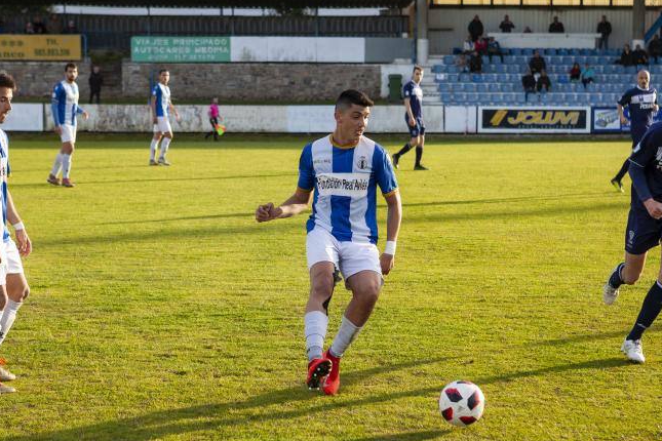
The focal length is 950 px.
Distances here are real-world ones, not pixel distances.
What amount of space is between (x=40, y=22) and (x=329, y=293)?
4131 centimetres

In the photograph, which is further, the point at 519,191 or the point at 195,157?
the point at 195,157

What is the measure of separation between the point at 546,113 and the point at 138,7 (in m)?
23.9

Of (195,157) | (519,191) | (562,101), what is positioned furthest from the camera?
(562,101)

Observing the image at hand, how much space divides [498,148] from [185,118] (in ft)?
43.1

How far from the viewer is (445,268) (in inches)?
419

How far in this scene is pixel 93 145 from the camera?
33.0m

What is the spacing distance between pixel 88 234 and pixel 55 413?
7230 millimetres

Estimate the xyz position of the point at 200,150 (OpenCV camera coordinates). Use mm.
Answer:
(-4153, -2241, 30253)

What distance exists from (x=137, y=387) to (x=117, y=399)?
27 centimetres

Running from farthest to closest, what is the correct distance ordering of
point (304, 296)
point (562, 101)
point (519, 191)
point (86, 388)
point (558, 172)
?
point (562, 101)
point (558, 172)
point (519, 191)
point (304, 296)
point (86, 388)

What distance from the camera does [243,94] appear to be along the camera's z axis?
44.4 m

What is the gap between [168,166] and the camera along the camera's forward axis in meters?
23.6

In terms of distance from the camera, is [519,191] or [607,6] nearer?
[519,191]

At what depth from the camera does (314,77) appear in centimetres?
4409

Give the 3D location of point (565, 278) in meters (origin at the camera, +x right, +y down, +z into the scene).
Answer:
(2.50, 0.62, 10.09)

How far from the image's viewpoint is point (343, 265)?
6.61m

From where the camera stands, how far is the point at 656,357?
709 centimetres

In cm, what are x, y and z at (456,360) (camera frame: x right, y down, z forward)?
(92, 103, 699)

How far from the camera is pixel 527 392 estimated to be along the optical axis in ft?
20.6

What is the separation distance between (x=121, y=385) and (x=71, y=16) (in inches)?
1685

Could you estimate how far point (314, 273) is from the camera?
6.45m

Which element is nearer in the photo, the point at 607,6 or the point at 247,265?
the point at 247,265
